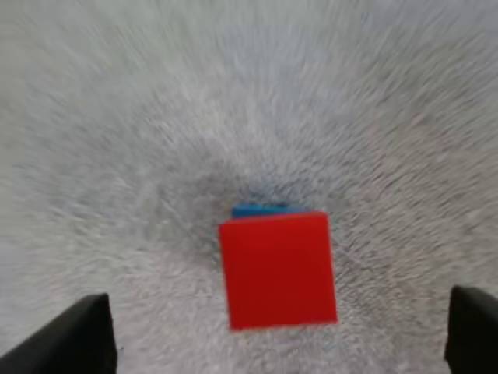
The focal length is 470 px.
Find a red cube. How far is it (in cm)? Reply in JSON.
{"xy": [277, 256], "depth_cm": 17.8}
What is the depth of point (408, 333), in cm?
22.9
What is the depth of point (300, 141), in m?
0.223
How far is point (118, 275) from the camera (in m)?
0.234
